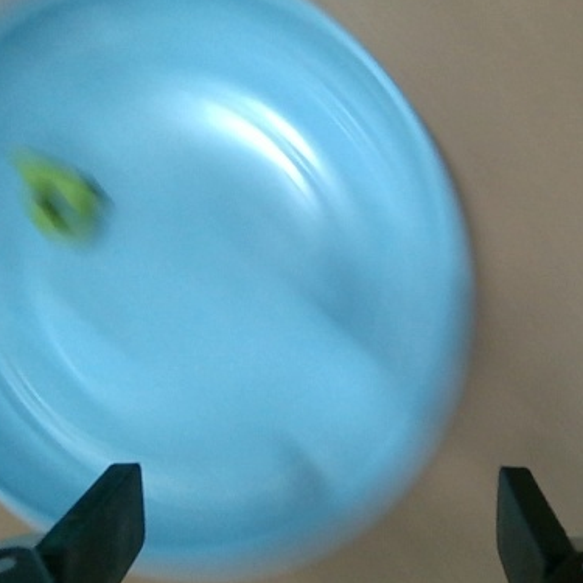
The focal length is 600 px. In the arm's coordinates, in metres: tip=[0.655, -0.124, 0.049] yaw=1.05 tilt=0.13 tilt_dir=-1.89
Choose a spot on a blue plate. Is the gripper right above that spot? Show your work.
Blue plate: pixel (322, 359)
Spot straight below the gripper: (342, 443)
Error right in the picture ≈ -0.007 m
Error up in the picture ≈ 0.027 m
Picture right, in the arm's axes = (cos(yaw), sin(yaw)) = (cos(1.05), sin(1.05)) = (0.498, 0.867)
Picture up, in the arm's axes = (-sin(yaw), cos(yaw)) = (-0.867, 0.498)
Move = error right · picture right + error up · picture up = -0.007 · (0.498, 0.867) + 0.027 · (-0.867, 0.498) = (-0.027, 0.007) m
Goal = tip + move = (0.655, -0.124) + (-0.027, 0.007) = (0.628, -0.117) m
Length of the move = √((-0.027)² + 0.007²) = 0.028 m
Lined up (within 0.02 m)? 0.028 ≥ 0.02, so no
